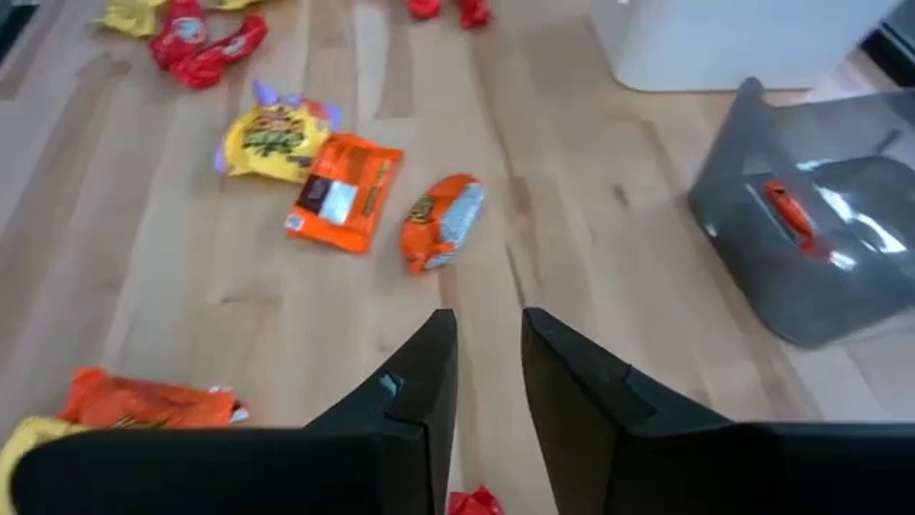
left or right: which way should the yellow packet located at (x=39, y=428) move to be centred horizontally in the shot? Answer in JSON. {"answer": "right"}
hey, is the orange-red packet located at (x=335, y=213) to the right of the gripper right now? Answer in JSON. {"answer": false}
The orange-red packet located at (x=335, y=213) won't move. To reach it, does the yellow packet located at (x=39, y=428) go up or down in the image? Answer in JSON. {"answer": "up"}
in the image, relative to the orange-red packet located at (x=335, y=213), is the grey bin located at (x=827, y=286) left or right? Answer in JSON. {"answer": "right"}
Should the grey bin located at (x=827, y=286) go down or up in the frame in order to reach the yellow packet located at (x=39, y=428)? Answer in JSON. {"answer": "down"}
